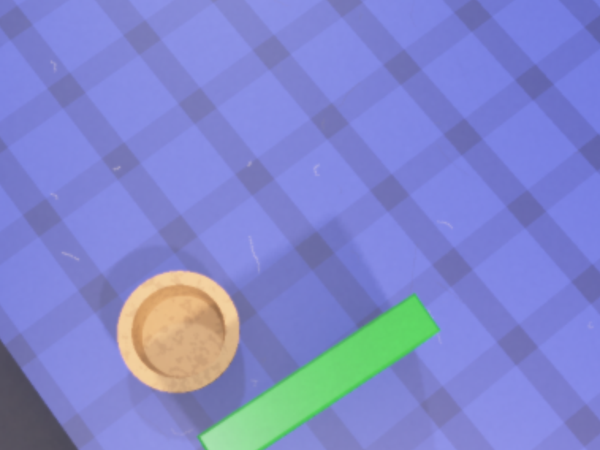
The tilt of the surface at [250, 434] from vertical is 90°.
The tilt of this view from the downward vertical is 15°.
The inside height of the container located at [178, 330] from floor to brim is 0.012 meters.
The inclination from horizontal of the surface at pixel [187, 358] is 0°.
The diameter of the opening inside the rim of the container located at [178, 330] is 0.028 meters.
